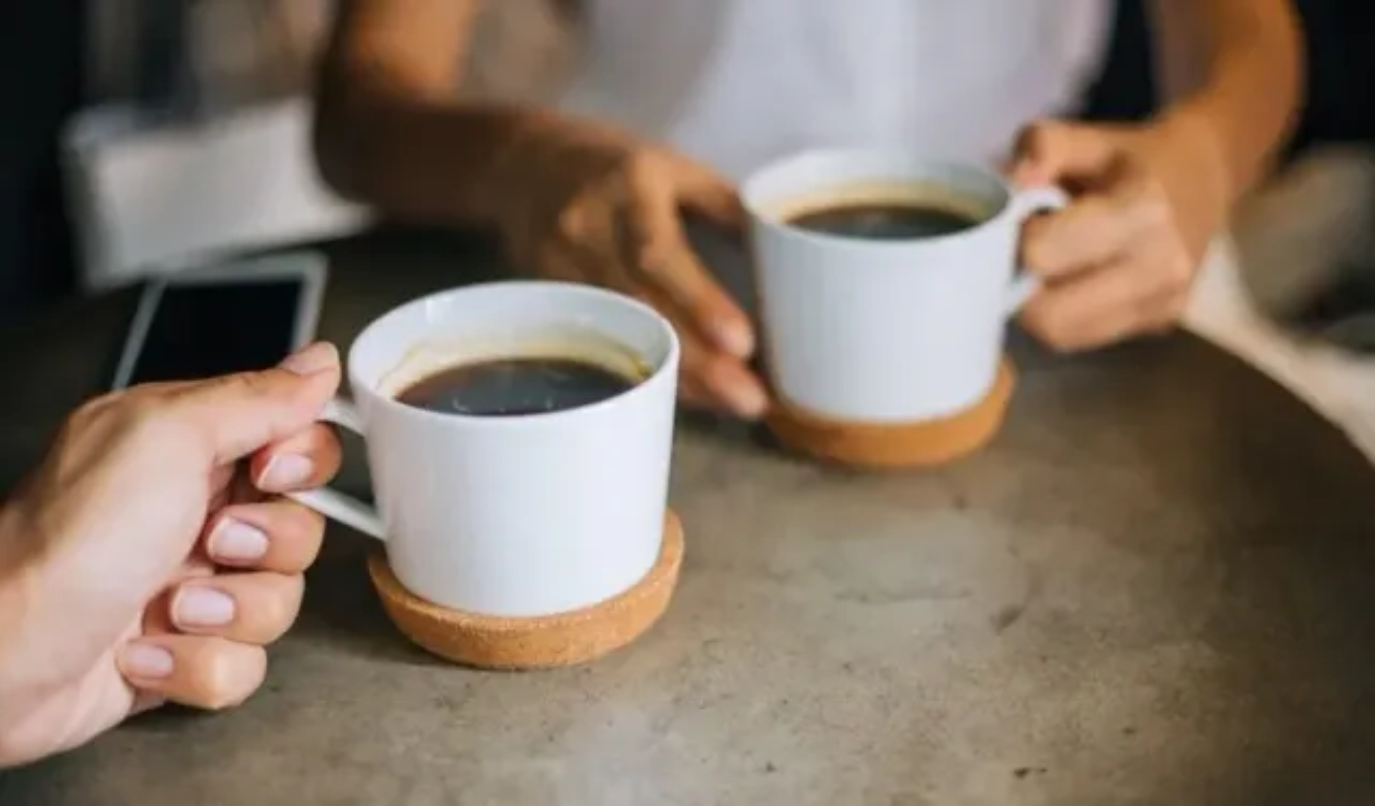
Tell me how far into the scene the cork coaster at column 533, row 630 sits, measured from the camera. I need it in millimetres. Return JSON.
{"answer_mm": 828}
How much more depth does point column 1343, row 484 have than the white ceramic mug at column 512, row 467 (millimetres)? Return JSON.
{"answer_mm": 124}
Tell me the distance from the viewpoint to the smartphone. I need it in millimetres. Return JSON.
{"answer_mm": 1028}
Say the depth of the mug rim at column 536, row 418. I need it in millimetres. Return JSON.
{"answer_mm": 795}
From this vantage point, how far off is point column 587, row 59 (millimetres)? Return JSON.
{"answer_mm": 1272}
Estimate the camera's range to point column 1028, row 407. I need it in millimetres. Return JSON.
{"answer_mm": 977}
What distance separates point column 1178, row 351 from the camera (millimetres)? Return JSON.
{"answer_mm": 1017}
